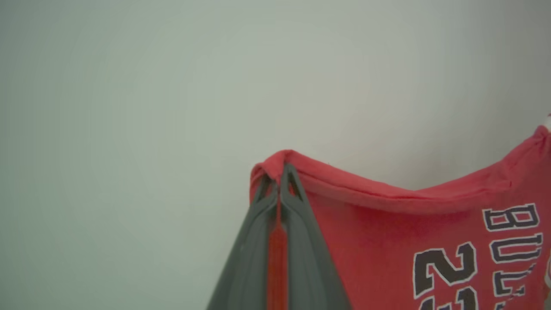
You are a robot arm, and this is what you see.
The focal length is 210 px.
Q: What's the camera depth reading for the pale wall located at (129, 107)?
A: 33.0 cm
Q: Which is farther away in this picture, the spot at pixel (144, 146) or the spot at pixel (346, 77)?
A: the spot at pixel (346, 77)
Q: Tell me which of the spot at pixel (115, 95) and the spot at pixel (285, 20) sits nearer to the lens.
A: the spot at pixel (115, 95)
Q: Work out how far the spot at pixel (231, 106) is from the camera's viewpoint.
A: 37.9 cm
